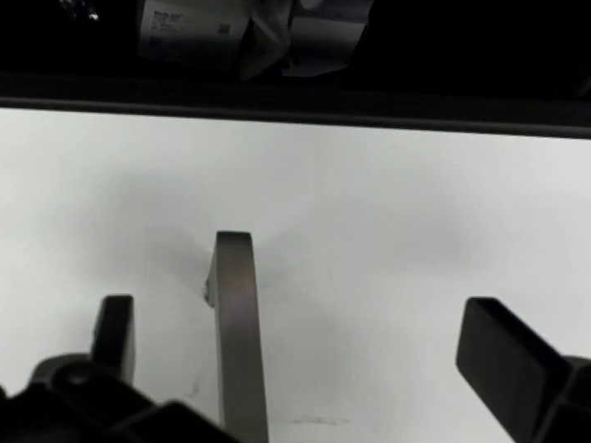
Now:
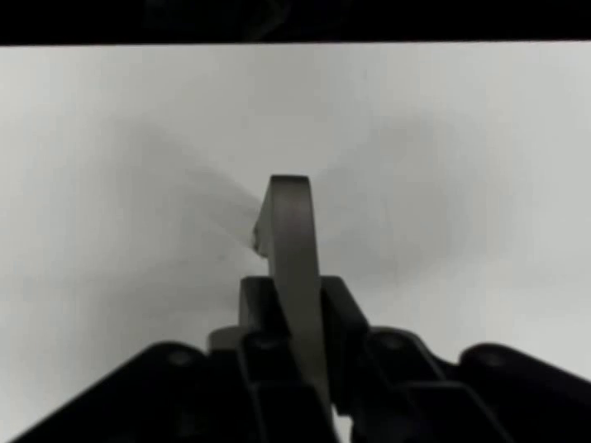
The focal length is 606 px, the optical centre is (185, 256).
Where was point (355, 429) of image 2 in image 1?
moved
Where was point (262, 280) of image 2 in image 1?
moved
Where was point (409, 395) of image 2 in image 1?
on the gripper
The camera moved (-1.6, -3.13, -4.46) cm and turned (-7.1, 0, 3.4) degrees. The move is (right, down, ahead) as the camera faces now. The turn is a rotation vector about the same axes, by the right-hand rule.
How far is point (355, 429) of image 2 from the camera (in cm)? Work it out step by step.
In image 1: it moved, so can't triangulate
Depth ≈ 13.5 cm
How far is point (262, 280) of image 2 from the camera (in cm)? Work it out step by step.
In image 1: it moved, so can't triangulate
Depth ≈ 16.3 cm
